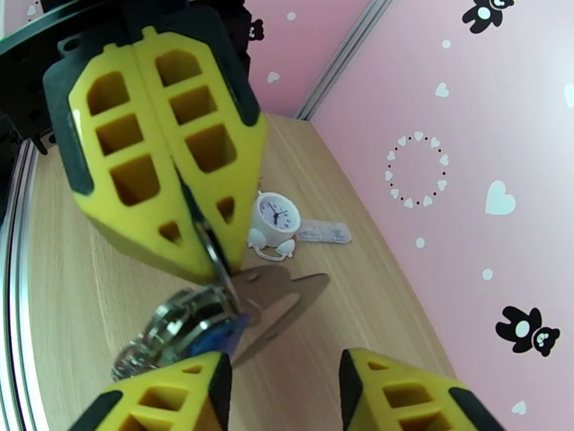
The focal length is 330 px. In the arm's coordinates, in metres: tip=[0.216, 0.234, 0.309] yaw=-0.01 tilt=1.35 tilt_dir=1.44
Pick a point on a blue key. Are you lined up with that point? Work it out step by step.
Blue key: pixel (222, 336)
Spot straight below the gripper: (150, 428)
Offset right in the picture ≈ -0.023 m (as if seen from straight overhead; perspective puts the point's pixel right of the landing spot)
Offset up in the picture ≈ 0.004 m
Picture right, in the arm's axes = (cos(yaw), sin(yaw)) = (cos(-0.01), sin(-0.01)) = (1.000, -0.010)
Picture up, in the arm's axes = (-sin(yaw), cos(yaw)) = (0.010, 1.000)
Move = offset right × picture right + offset up × picture up = -0.023 × (1.000, -0.010) + 0.004 × (0.010, 1.000) = (-0.023, 0.004) m
Goal = tip + move = (0.216, 0.234) + (-0.023, 0.004) = (0.193, 0.238) m
Length of the move = √((-0.023)² + 0.004²) = 0.023 m
Lined up (within 0.02 m)? 0.023 ≥ 0.02, so no
